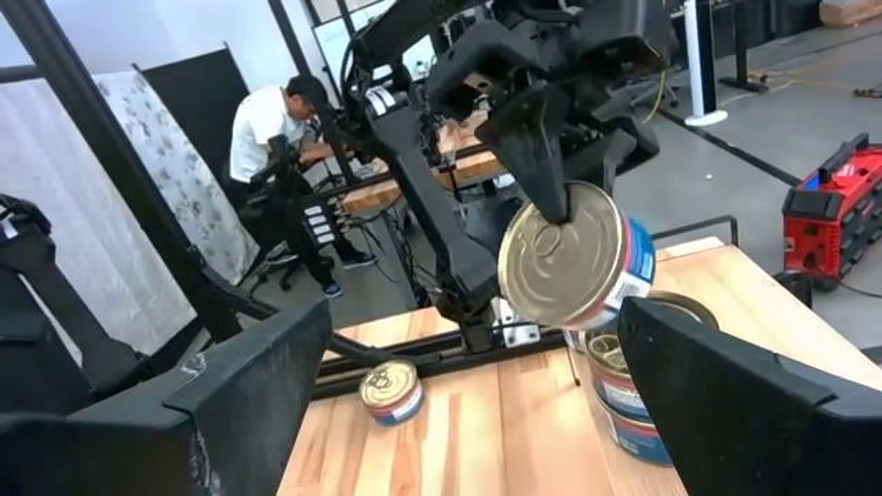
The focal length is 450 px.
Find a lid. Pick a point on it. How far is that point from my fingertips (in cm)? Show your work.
Where the fingertips would meet: at (481, 320), depth ≈ 10.9 cm
Lid: at (561, 261), depth ≈ 25.0 cm
Ahead = object depth - fingertip depth = 25.0 - 10.9 = 14.1 cm
Right of the fingertips ≈ 5.8 cm
Down from the fingertips ≈ -0.9 cm
Distance = sqrt(ahead^2 + right^2 + down^2) = sqrt(14.1^2 + 5.8^2 + (-0.9)^2) = 15.3 cm
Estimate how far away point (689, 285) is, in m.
0.44
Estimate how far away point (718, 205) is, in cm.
242.3
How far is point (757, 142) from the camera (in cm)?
293.7
